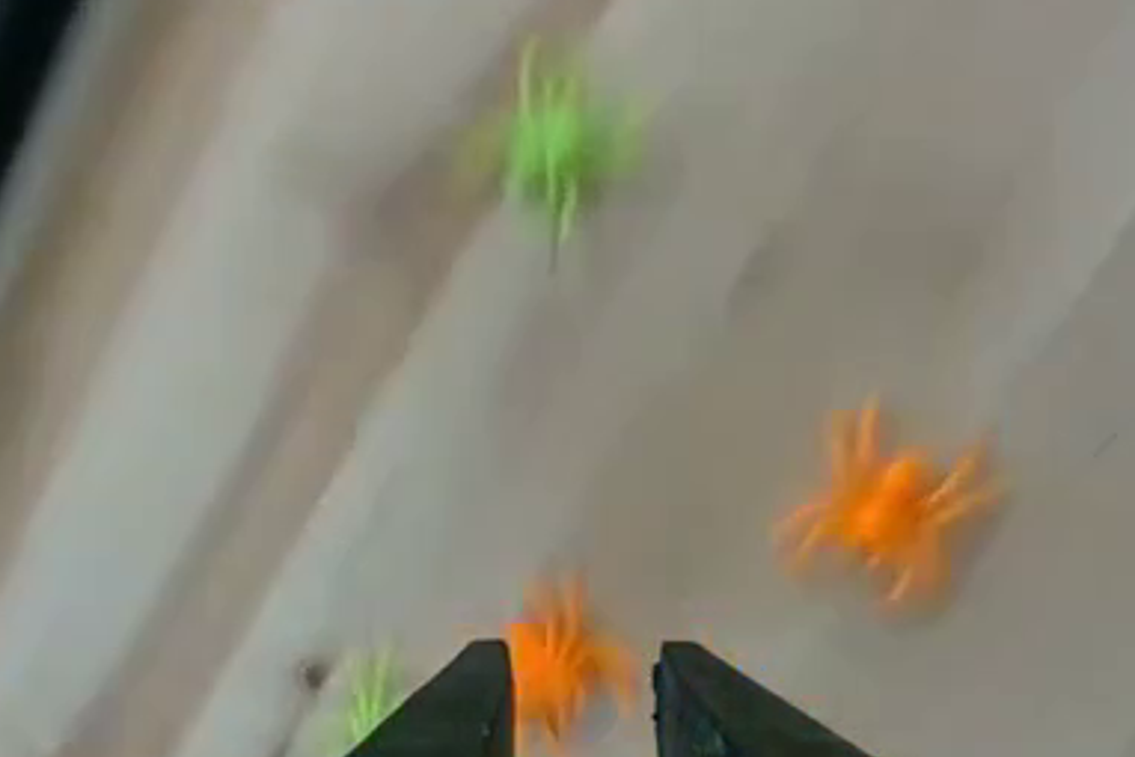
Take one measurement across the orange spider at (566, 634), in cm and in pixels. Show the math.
True span ~ 2.5 cm
Endpoints: (562, 583), (575, 719)
Span in the image = sqrt((575 - 562)**2 + (719 - 583)**2) = 137 px
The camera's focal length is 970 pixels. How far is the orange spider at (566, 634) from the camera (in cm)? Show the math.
Distance = focal length * true span / span in the image = 970 * 2.5 / 137 = 17.7 cm
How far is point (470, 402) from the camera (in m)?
0.172
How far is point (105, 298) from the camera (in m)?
0.193
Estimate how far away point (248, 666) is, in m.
0.193
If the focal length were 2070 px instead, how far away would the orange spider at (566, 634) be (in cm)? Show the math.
Distance = focal length * true span / span in the image = 2070 * 2.5 / 137 = 37.8 cm
